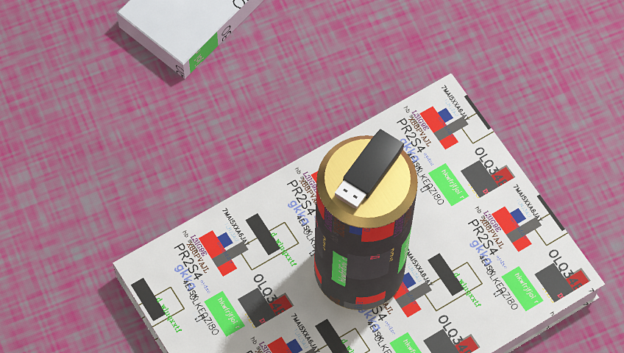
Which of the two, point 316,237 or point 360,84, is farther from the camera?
point 360,84

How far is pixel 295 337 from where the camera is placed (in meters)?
1.081

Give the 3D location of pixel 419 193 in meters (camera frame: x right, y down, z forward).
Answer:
(0.064, 0.010, 1.119)

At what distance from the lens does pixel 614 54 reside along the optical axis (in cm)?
118.5

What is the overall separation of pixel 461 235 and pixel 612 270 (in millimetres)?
96

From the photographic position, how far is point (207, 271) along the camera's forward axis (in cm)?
109.7

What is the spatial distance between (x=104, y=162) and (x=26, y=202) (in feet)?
0.177

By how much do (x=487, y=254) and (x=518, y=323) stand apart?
46 millimetres

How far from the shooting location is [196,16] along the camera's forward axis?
3.839ft

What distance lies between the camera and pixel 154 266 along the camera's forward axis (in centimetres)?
109.8

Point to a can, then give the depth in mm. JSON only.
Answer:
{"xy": [363, 233], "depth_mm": 976}

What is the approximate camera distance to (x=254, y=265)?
1.099m

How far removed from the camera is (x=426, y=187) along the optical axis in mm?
1120

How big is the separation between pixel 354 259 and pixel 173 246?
5.47 inches

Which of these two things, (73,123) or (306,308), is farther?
(73,123)

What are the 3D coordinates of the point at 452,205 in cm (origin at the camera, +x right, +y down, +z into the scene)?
(8.4, 1.7, 111.6)

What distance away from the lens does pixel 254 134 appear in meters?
1.160
